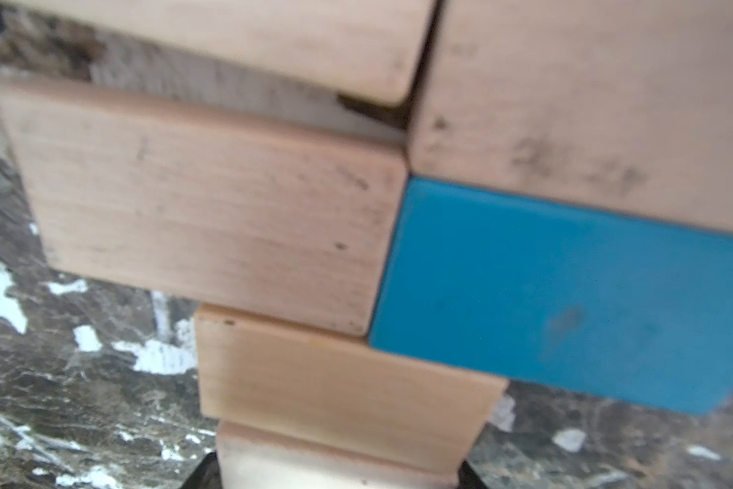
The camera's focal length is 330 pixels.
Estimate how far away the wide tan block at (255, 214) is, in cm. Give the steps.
Real size ≈ 5.9 cm
Edges: (18, 163), (388, 243)
Size in pixels = √((388 - 18)² + (243 - 163)²) = 379 px
Depth = focal length · real size / size in pixels = 330 · 5.9 / 379 = 5.1 cm
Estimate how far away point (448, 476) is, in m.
0.078
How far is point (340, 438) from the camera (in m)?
0.075
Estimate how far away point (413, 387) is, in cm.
6.4
